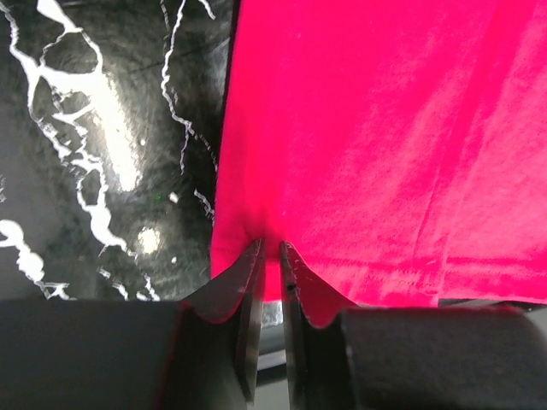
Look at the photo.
Which side would I find the red cloth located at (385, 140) on relative to my fingers, left or right?
1. right 2. left
=> 1
Along the gripper's pointing direction, how far is the fingertip plane from the red cloth?
1. 8 millimetres 2. 31 millimetres 3. 20 millimetres 4. 13 millimetres
=> 2
